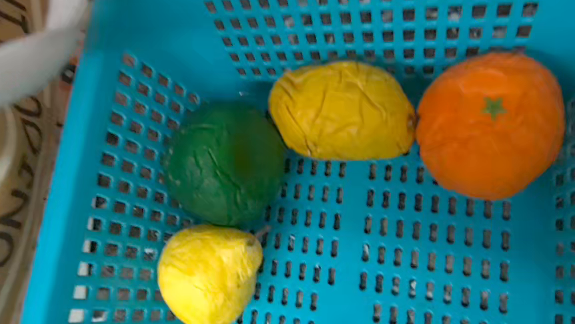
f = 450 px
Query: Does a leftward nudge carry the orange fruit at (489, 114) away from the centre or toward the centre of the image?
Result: toward the centre
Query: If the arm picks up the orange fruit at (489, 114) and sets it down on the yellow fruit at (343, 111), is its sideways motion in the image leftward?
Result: yes
